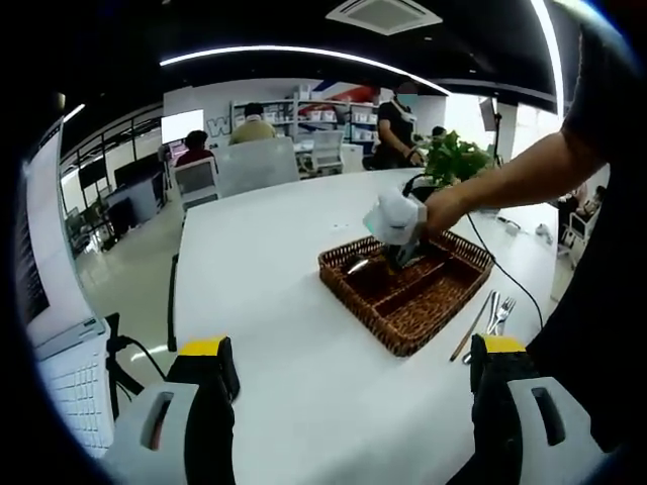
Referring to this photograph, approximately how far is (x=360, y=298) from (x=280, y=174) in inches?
39.90

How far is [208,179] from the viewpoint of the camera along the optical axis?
1488mm

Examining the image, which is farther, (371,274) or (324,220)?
(324,220)

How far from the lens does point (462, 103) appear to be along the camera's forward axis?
3.984m

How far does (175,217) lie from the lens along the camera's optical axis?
8.647ft

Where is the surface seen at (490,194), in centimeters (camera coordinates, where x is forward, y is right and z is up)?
(25.7, 22.0, 8.1)

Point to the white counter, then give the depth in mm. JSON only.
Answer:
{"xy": [274, 303], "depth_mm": 372}

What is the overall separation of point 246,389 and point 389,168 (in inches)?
67.78

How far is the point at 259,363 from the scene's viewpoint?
0.871ft

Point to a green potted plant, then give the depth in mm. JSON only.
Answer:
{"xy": [454, 160], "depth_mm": 738}

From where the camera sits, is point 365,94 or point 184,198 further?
point 365,94

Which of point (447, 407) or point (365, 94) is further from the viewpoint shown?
point (365, 94)

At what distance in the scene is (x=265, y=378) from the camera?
245 mm

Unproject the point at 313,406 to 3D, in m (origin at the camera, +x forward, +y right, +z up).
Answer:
(0.218, -0.038, -0.204)

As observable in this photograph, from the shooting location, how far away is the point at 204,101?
3.105 meters

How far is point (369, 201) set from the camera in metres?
0.843

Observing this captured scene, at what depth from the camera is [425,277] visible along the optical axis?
0.389m

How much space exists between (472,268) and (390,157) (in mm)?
1434

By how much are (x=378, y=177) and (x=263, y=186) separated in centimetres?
67.6
